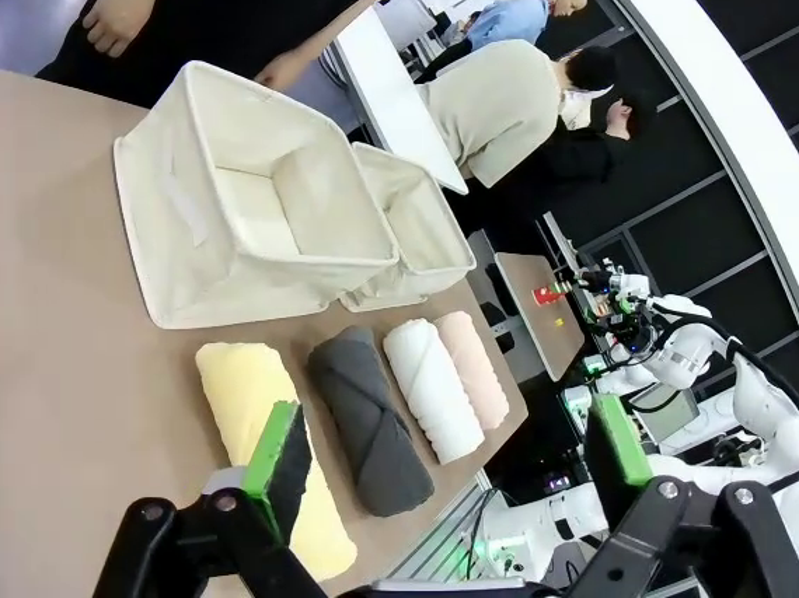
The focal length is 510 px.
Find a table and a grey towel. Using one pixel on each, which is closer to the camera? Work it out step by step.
Table: at (77, 390), depth: about 30.7 cm
Grey towel: at (369, 416), depth: about 52.3 cm
Depths: 30.7 < 52.3
Closer to the camera: table
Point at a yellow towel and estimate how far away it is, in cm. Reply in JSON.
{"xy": [247, 390], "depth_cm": 39.8}
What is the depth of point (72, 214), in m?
0.37
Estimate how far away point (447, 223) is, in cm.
93.3
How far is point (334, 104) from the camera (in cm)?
258.9
